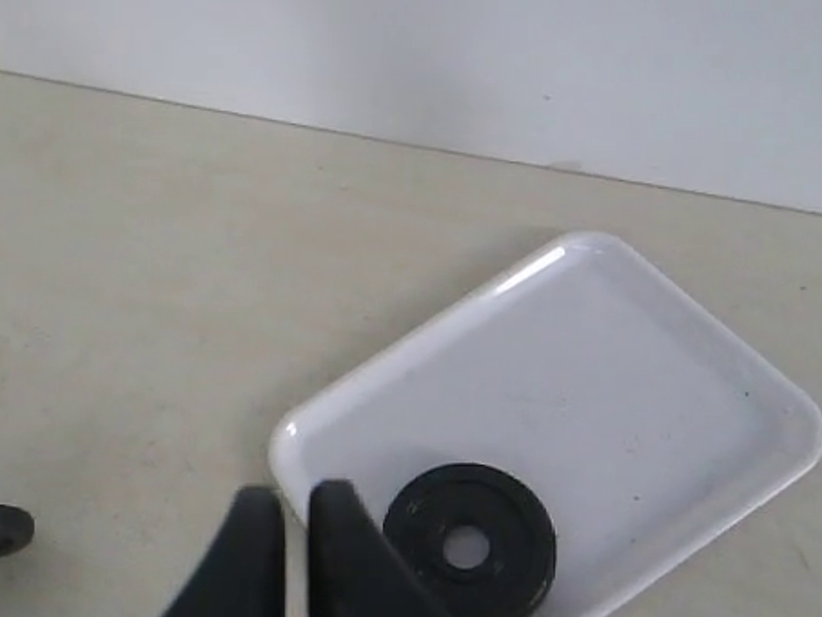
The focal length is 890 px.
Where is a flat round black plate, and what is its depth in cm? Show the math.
Pixel: (470, 548)
Opposite edges: (423, 476), (537, 605)
Apparent size = √((537 − 423)² + (605 − 476)²) = 172 px
Real size ≈ 9.3 cm
Depth = focal length × real size ÷ apparent size = 890 × 9.3 ÷ 172 = 48.1 cm
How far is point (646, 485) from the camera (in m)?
0.496
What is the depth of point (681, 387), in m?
0.523
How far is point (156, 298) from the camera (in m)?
0.670
